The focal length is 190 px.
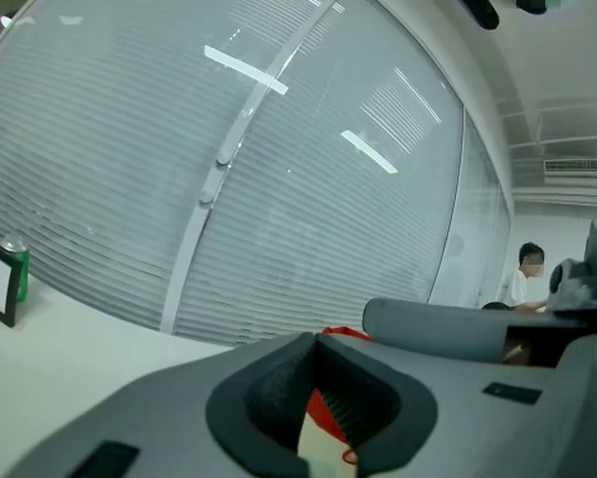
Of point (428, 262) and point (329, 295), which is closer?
point (329, 295)

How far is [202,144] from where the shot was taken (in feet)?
1.254

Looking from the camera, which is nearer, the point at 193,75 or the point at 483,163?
the point at 193,75

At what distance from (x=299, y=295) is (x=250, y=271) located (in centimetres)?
15.4

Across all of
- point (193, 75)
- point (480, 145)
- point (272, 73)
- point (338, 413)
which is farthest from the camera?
point (480, 145)

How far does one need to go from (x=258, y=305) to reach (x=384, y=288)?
458mm

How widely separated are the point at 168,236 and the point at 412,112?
0.967 m

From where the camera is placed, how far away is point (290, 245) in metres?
0.491

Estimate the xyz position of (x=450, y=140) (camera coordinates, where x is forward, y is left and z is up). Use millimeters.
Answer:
(778, -812, 535)

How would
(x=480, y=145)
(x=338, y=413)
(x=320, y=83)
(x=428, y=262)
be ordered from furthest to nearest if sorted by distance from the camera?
(x=480, y=145) > (x=428, y=262) > (x=320, y=83) > (x=338, y=413)

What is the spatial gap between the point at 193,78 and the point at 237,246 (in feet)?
1.389

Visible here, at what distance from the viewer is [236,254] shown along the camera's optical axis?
0.440 metres

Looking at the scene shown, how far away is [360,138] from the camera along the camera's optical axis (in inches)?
21.38

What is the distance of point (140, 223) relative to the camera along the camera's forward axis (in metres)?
0.351

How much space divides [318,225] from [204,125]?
376mm

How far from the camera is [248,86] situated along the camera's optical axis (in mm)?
398

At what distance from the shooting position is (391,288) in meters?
0.667

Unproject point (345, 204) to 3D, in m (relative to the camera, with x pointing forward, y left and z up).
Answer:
(0.544, -0.139, 0.101)

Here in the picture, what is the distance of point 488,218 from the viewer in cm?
114.0

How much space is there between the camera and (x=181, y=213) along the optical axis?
38.6 cm

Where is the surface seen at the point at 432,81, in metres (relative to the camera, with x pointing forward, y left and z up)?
(0.696, -0.703, 0.850)

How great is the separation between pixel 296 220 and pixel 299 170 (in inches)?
5.08

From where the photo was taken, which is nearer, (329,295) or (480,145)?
(329,295)
